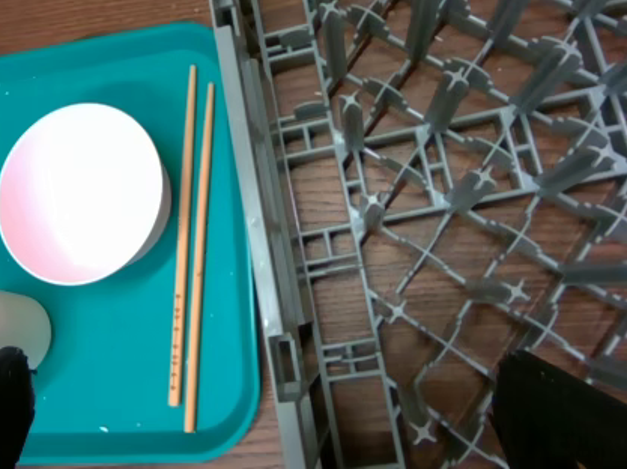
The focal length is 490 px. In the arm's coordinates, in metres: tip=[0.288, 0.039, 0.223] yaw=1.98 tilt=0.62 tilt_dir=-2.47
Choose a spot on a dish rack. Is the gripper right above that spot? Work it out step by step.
Dish rack: at (484, 75)
Where the gripper would land: (328, 309)
Gap right in the picture ≈ 0.098 m
Gap up in the picture ≈ 0.142 m
Picture right, in the arm's axes = (cos(yaw), sin(yaw)) = (cos(1.98), sin(1.98)) = (-0.398, 0.917)
Picture up, in the arm's axes = (-sin(yaw), cos(yaw)) = (-0.917, -0.398)
Move = gap right * picture right + gap up * picture up = 0.098 * (-0.398, 0.917) + 0.142 * (-0.917, -0.398) = (-0.169, 0.033) m
New position = tip + move = (0.288, 0.039) + (-0.169, 0.033) = (0.119, 0.072) m
Distance to move = sqrt((-0.169)^2 + 0.033^2) = 0.172 m
Lined up (within 0.02 m)? 0.172 >= 0.02, so no
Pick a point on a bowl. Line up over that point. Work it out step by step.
Bowl: at (83, 193)
Where the gripper would land: (328, 309)
Gap right in the picture ≈ -0.176 m
Gap up in the picture ≈ 0.080 m
Picture right, in the arm's axes = (cos(yaw), sin(yaw)) = (cos(1.98), sin(1.98)) = (-0.398, 0.917)
Picture up, in the arm's axes = (-sin(yaw), cos(yaw)) = (-0.917, -0.398)
Move = gap right * picture right + gap up * picture up = -0.176 * (-0.398, 0.917) + 0.080 * (-0.917, -0.398) = (-0.003, -0.193) m
New position = tip + move = (0.288, 0.039) + (-0.003, -0.193) = (0.285, -0.154) m
Distance to move = sqrt((-0.003)^2 + (-0.193)^2) = 0.193 m
Lined up before the move (within 0.02 m)? 0.193 >= 0.02, so no
